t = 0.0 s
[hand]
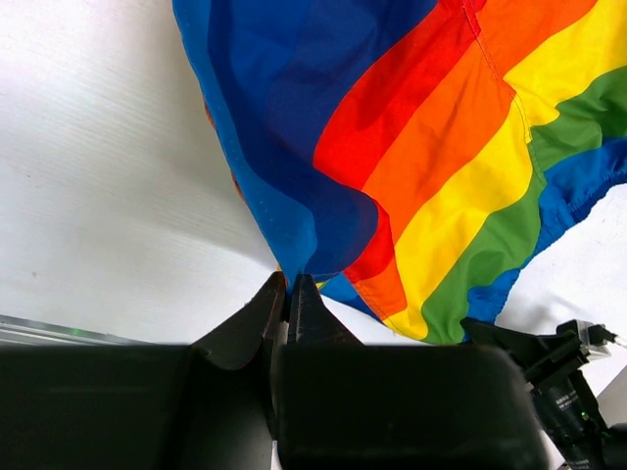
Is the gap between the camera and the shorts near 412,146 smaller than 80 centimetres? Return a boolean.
true
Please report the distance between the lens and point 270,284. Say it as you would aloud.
thirteen centimetres
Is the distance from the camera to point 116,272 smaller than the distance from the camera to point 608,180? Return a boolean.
true
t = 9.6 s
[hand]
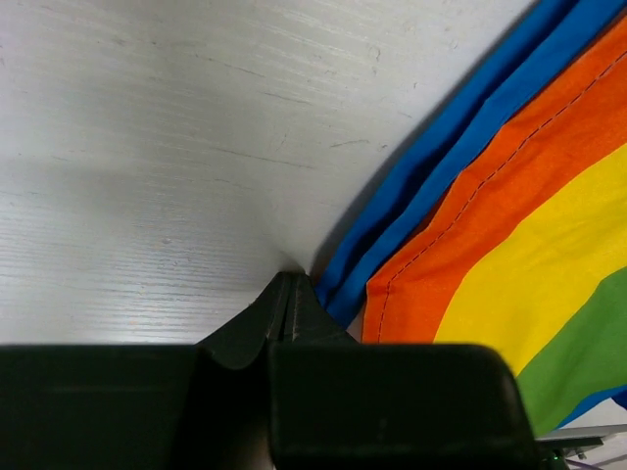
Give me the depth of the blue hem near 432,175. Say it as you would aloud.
eleven centimetres
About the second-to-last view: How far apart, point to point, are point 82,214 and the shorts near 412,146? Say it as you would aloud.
twenty-eight centimetres
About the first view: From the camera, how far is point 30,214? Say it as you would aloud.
twenty-nine centimetres
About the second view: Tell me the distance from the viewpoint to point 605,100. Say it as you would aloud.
ten centimetres
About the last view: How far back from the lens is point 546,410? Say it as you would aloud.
twenty-nine centimetres
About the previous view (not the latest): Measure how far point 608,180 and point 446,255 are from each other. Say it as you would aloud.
twenty centimetres
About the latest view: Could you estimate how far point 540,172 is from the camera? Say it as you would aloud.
twelve centimetres
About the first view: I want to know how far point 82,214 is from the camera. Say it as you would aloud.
thirty centimetres
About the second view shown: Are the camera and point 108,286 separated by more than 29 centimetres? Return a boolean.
false
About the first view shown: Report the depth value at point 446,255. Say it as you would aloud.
forty-one centimetres
